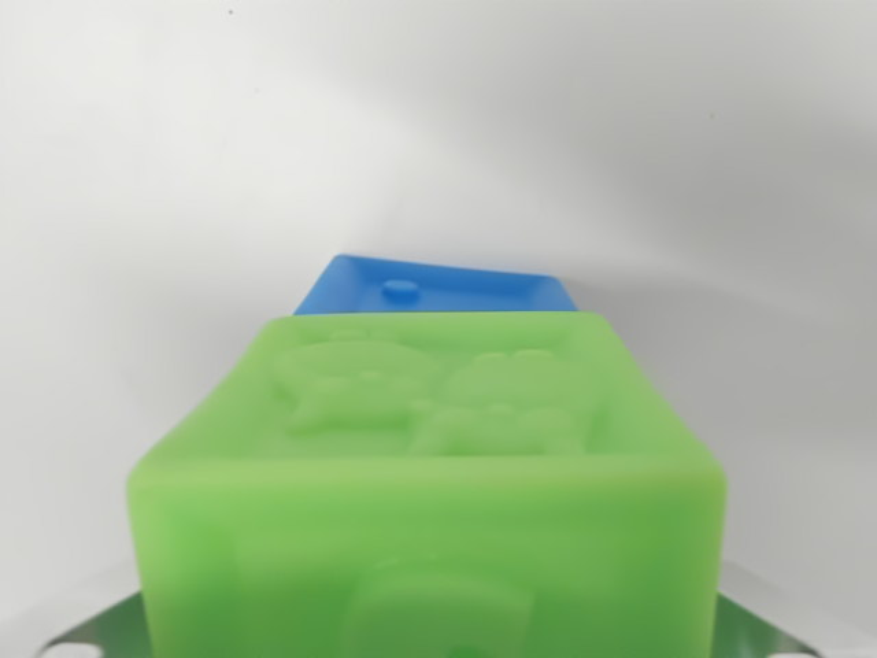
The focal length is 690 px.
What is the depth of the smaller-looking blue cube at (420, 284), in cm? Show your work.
Physical size ≈ 5.7 cm
Endpoints: (315, 284), (561, 284)
Size in pixels = 561 - 315 = 246 px
Depth = focal length * physical size / size in pixels = 690 * 5.7 / 246 = 16.0 cm
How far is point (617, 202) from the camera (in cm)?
16.2
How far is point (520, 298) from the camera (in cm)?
15.6
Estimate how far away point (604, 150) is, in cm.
15.9
